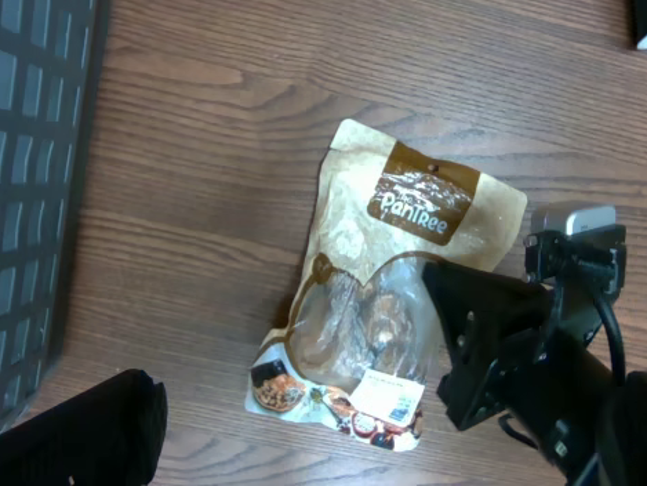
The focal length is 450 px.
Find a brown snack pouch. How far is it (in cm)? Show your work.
Position in the image: (410, 210)
Edges: (328, 426), (435, 161)
Apparent size = √((435 − 328)² + (426 − 161)²) = 286 px
Actual size ≈ 21.7 cm
Distance from the camera = focal length × actual size ÷ apparent size = 450 × 21.7 ÷ 286 = 34.1 cm
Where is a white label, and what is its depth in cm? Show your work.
Position in the image: (386, 396)
Edges: (359, 386), (415, 407)
Apparent size = √((415 − 359)² + (407 − 386)²) = 60 px
Actual size ≈ 4.5 cm
Distance from the camera = focal length × actual size ÷ apparent size = 450 × 4.5 ÷ 60 = 33.8 cm
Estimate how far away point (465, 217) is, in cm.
35.3
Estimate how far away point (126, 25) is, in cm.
32.0
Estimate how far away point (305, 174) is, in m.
0.34
